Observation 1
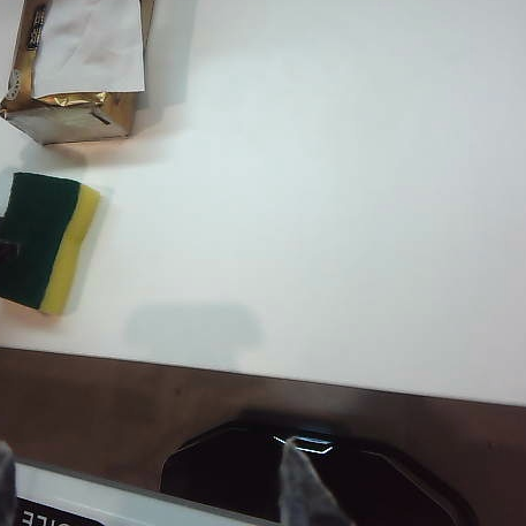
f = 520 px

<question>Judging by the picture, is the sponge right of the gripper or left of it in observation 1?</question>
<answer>left</answer>
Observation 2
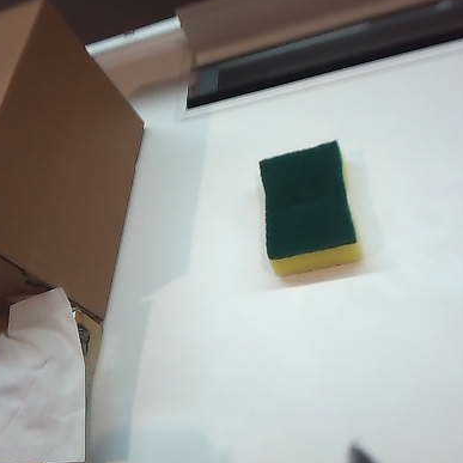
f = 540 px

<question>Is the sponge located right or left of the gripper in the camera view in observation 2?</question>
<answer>right</answer>
